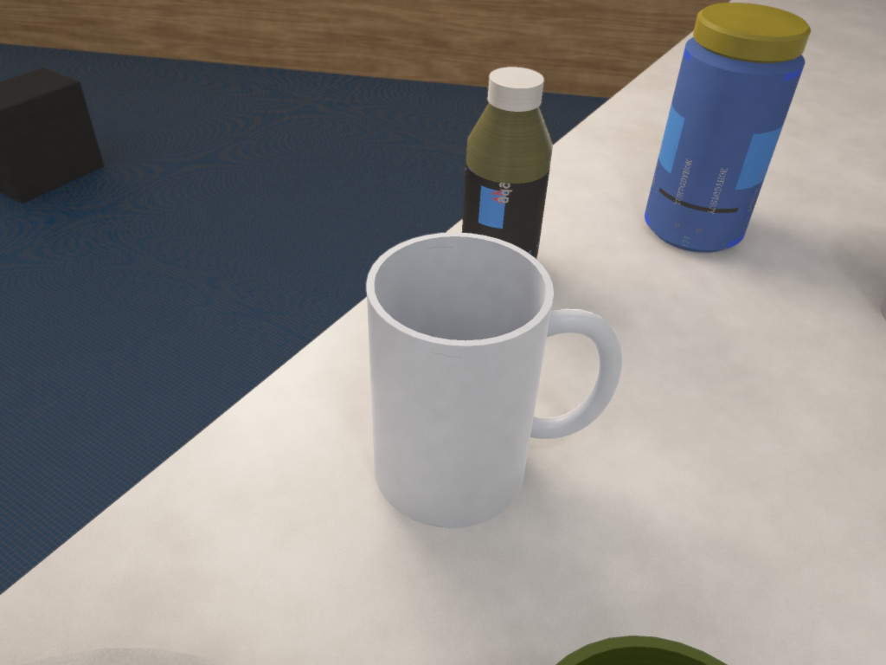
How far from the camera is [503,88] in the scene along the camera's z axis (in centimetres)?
40.2

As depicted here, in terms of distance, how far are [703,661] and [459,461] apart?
0.13m

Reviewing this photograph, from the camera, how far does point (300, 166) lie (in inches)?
95.36

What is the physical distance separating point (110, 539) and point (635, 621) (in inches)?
8.98

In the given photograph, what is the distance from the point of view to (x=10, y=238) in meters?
2.06

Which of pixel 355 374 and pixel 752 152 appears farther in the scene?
pixel 752 152

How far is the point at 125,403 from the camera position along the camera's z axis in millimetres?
1604

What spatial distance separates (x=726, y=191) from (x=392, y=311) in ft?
0.87

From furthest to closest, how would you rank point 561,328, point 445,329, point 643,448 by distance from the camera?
point 643,448 → point 445,329 → point 561,328

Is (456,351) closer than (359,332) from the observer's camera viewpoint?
Yes

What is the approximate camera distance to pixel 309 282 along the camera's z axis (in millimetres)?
1952

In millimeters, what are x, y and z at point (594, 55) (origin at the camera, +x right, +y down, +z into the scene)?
(576, -1048, 2829)

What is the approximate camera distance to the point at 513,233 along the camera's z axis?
0.45 metres

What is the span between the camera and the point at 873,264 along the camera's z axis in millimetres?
511

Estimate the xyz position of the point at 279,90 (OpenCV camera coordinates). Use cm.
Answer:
(-63.1, -93.1, 287.2)

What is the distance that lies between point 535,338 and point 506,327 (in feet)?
0.19

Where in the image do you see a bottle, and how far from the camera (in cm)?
(509,162), 41.7 cm

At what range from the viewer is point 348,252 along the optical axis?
81.23 inches
